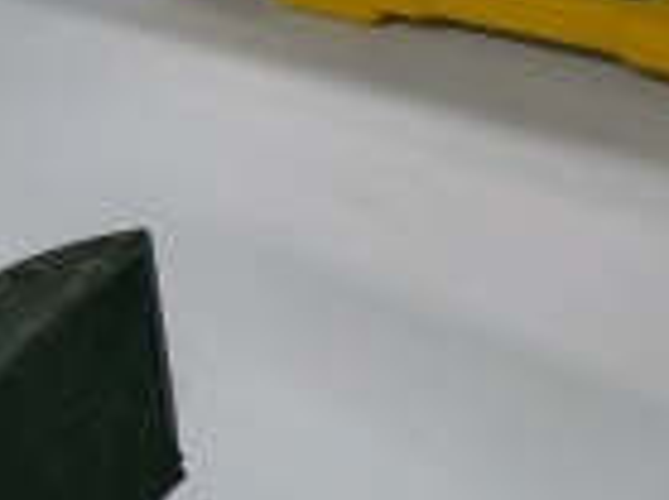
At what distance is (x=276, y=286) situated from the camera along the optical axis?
29.0 cm

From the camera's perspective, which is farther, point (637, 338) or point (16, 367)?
point (637, 338)

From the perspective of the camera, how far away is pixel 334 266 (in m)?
0.290

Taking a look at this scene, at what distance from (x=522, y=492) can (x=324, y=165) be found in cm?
14.8

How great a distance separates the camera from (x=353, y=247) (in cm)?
29.4

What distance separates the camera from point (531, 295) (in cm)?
25.8

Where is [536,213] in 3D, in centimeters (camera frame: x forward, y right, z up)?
(28.4, 5.6, 1.0)

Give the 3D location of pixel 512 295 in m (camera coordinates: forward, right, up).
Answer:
(0.260, 0.045, -0.012)

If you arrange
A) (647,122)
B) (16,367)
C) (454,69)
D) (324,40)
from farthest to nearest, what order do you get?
(324,40) > (454,69) > (647,122) > (16,367)

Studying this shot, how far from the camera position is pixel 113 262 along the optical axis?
0.088 m

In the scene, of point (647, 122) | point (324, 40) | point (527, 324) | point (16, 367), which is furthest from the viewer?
point (324, 40)

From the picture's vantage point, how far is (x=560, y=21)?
1.091 feet

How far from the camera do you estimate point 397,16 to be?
1.316 feet

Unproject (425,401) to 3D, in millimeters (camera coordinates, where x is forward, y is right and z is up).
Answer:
(240, 21, -34)

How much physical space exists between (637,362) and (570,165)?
84 millimetres

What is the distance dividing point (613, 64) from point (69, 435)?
285 mm

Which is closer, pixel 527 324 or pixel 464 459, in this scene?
pixel 464 459

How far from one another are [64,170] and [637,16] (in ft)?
0.631

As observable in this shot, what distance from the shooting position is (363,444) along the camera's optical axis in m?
0.235

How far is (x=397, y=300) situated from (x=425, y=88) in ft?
0.354

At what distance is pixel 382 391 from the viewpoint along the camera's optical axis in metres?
0.247

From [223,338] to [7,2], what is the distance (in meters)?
0.294
